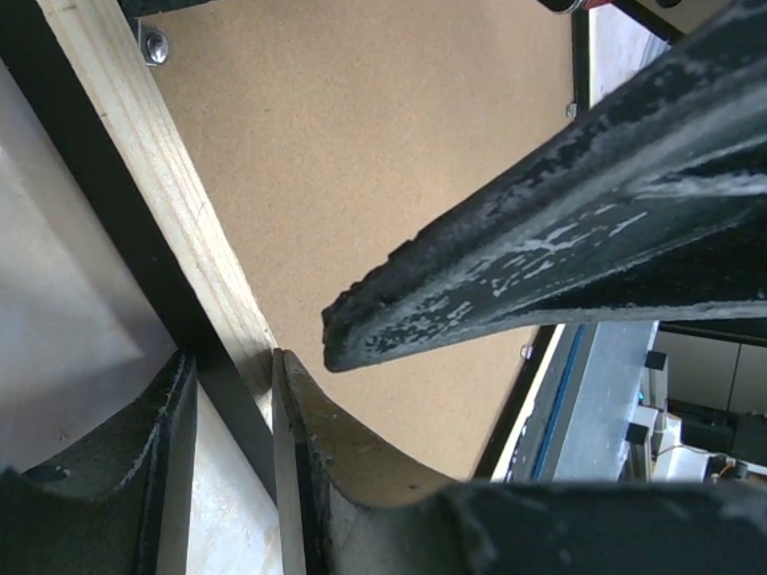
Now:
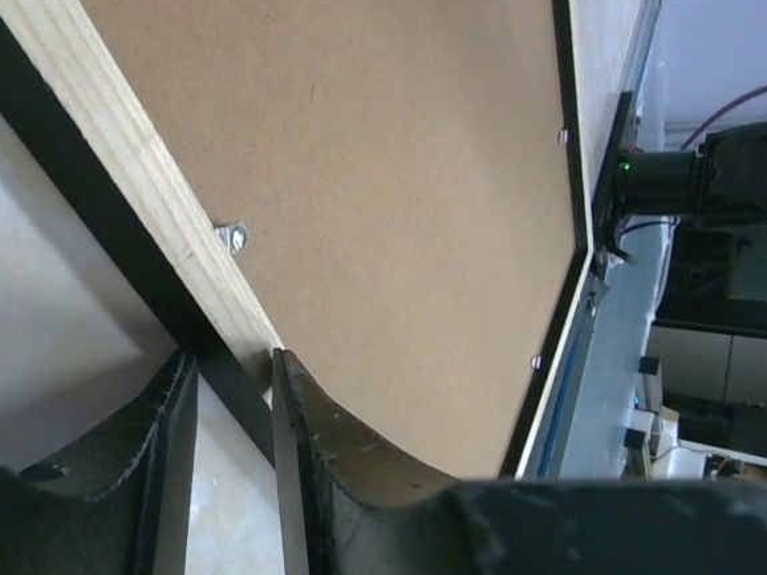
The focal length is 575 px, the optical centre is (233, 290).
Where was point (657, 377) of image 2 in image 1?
[663, 373]
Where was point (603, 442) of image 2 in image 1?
[603, 435]
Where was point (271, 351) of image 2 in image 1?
moved
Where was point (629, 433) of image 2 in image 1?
[632, 427]
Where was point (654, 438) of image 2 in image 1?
[657, 436]
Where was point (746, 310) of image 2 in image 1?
[756, 319]
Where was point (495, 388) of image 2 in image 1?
[496, 357]
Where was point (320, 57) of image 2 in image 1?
out of view
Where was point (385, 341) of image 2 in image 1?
hidden
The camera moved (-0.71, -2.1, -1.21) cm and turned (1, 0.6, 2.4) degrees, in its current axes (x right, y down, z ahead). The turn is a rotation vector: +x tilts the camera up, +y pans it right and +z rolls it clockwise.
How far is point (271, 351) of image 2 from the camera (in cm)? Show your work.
Match in image 1: it moved, so can't triangulate
Estimated depth ≈ 15.8 cm
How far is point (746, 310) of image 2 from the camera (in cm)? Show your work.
Match in image 1: (756, 319)
Lens distortion: too large to triangulate
Estimated depth ≈ 372.3 cm
